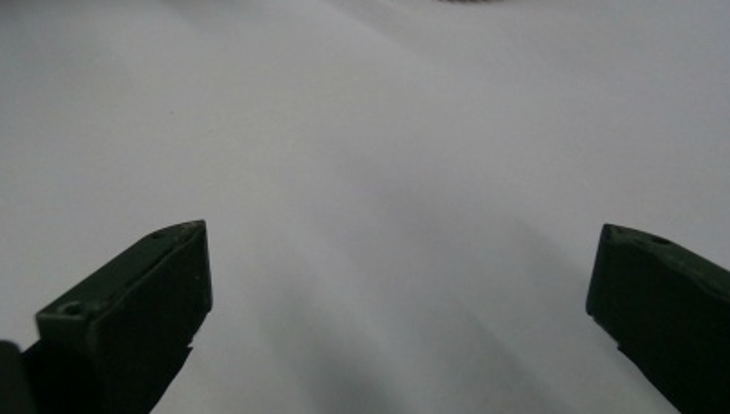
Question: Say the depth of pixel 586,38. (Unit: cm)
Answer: 21.3 centimeters.

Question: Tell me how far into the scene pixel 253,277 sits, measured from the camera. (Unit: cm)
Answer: 14.2 centimeters.

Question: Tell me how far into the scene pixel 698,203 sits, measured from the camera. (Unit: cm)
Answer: 14.5 centimeters.

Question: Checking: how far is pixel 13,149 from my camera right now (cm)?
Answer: 19.6 centimeters.

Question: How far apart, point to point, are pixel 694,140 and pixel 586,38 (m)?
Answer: 0.082 meters.

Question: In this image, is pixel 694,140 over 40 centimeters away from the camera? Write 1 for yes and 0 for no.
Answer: 0

